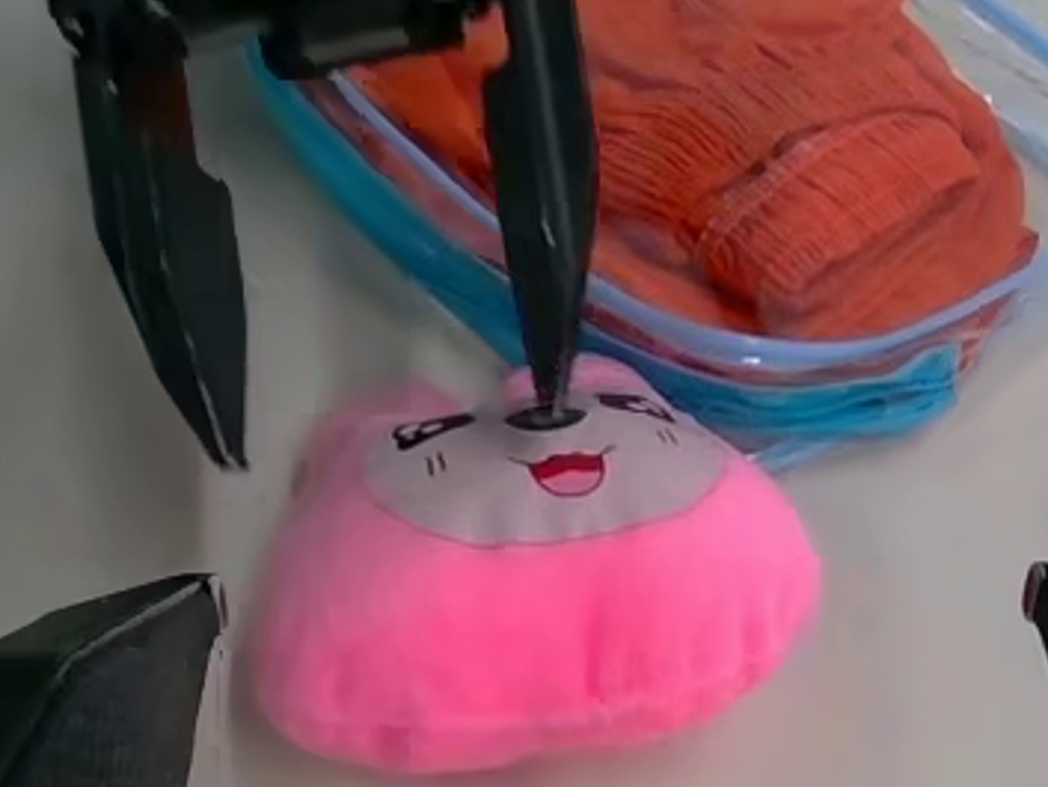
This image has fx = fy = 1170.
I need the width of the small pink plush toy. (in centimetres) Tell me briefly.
About 5.5 centimeters.
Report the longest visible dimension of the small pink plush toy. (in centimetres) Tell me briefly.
Around 9.0 centimeters, longest side.
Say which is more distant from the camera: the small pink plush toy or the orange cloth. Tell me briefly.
Farther: the orange cloth
